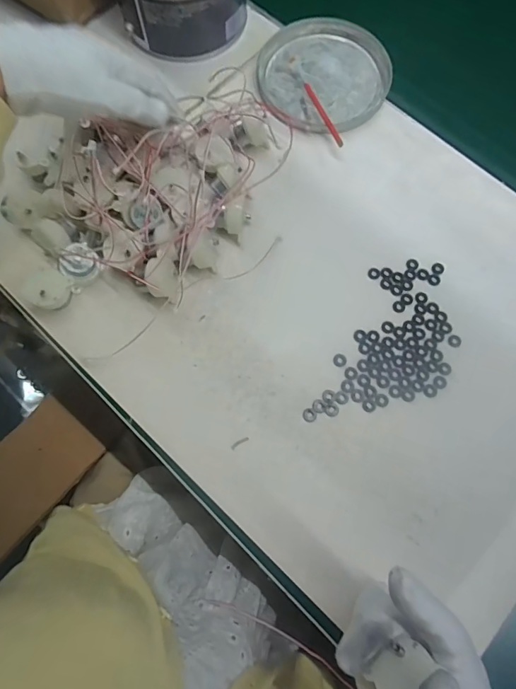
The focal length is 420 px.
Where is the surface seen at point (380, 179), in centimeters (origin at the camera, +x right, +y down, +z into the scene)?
(11.5, -15.5, 39.8)

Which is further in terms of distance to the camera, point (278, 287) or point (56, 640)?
point (278, 287)

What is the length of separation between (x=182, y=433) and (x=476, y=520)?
229 mm

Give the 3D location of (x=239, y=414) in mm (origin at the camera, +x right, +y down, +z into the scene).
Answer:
(-15, 55, 333)

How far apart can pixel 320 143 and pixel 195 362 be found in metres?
0.24

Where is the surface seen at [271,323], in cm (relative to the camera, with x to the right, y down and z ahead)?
(1.2, -1.8, 35.9)

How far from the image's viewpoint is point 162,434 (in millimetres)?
331

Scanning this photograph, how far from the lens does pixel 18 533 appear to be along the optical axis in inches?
18.91

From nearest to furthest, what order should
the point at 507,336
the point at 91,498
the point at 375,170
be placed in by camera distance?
the point at 507,336
the point at 375,170
the point at 91,498

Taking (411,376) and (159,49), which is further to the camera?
(159,49)

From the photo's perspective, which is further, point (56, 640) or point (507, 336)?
point (507, 336)

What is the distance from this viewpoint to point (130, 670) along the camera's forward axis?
0.767ft

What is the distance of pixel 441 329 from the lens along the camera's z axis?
35.6 centimetres

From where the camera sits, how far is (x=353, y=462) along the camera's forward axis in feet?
1.06

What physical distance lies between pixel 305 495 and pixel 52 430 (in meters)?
0.37

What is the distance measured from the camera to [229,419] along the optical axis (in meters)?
0.33

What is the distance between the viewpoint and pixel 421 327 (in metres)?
0.36

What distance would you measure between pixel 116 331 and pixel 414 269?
0.26 meters

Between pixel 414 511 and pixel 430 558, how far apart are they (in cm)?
3.3

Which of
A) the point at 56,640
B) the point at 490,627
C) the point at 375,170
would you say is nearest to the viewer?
the point at 56,640

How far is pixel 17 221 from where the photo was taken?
0.36 metres

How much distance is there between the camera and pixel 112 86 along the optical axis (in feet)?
0.99

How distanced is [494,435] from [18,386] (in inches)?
25.80
